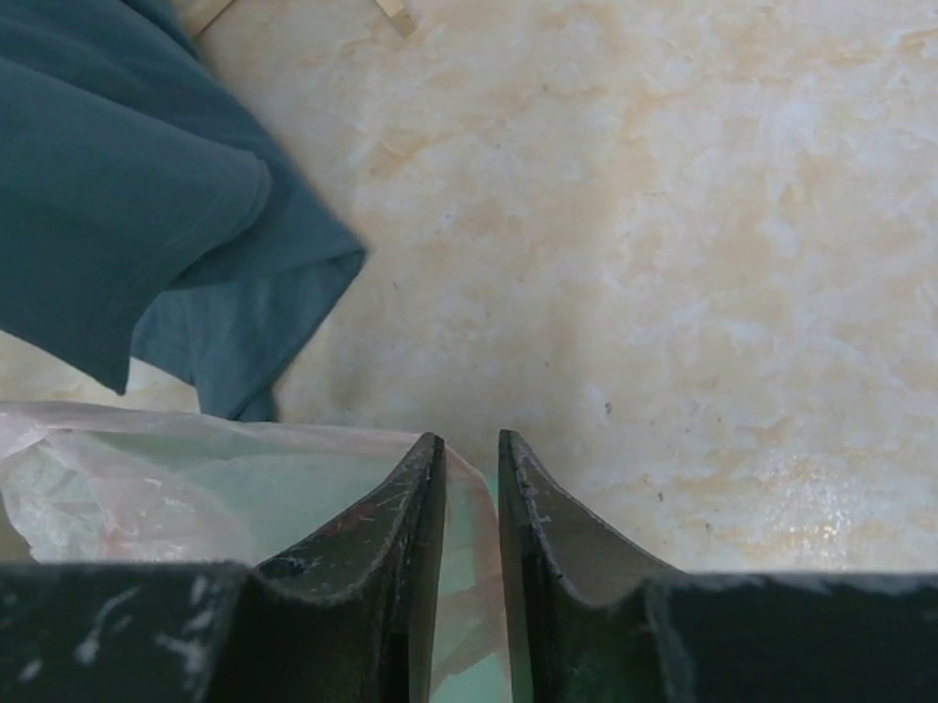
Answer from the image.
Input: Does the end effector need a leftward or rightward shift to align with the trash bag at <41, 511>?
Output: Left.
